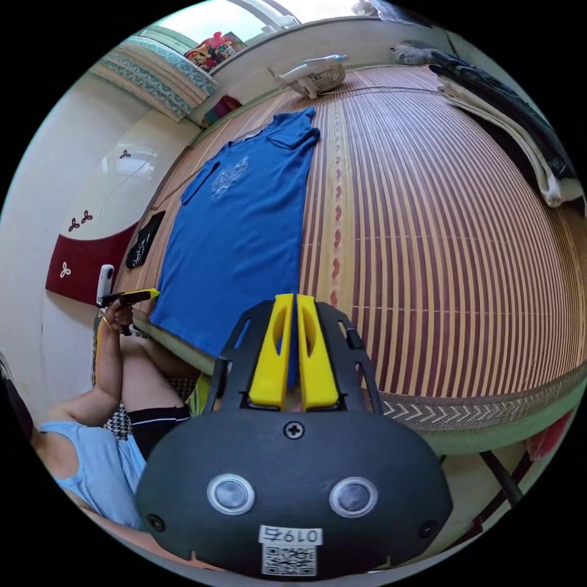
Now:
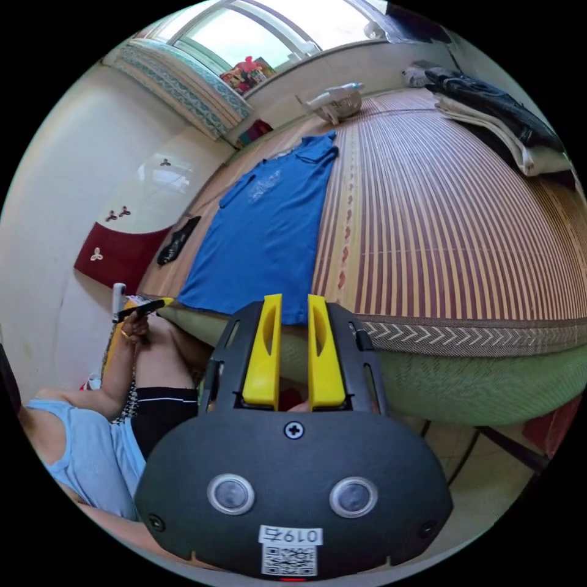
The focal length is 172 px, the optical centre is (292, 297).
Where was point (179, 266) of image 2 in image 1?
[148, 270]
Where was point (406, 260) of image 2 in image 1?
[410, 321]
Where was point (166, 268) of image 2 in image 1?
[136, 273]
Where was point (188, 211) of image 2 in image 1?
[153, 203]
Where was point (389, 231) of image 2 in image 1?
[391, 272]
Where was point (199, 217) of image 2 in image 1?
[163, 212]
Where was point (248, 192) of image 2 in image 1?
[211, 185]
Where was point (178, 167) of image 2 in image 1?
[142, 153]
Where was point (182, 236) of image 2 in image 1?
[148, 236]
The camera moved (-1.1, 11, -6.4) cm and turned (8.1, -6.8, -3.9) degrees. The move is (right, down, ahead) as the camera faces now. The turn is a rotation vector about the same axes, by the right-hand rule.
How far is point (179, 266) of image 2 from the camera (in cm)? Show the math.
In image 1: (148, 270)
Lens distortion: too large to triangulate
Depth ≈ 86.0 cm
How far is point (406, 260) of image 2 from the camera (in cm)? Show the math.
In image 1: (410, 321)
Lens distortion: too large to triangulate
Depth ≈ 20.9 cm
